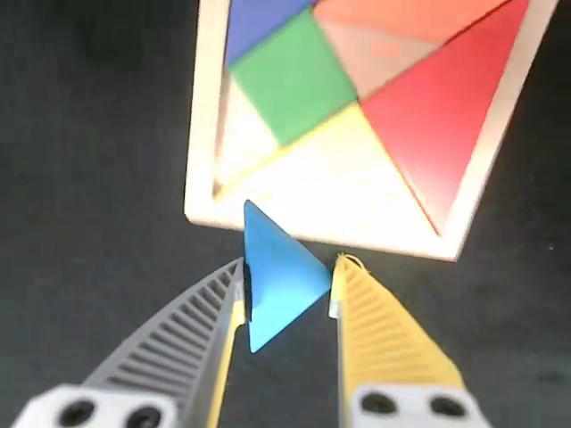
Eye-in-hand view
3D dist the green square at (295, 75) to the tray at (203, 115): 40 millimeters
direct distance the point at (297, 125)–the point at (192, 346): 102 millimeters
the green square at (295, 75) observed depth: 157 millimeters
